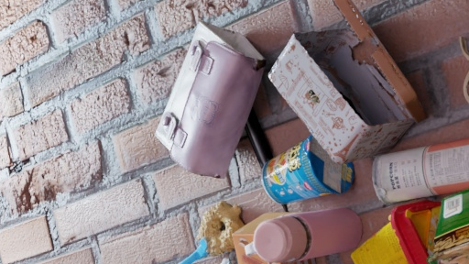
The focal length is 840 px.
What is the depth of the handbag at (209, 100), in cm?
127.6
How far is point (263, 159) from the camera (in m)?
1.28
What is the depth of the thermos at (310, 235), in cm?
117.2
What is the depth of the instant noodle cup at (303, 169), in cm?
122.7
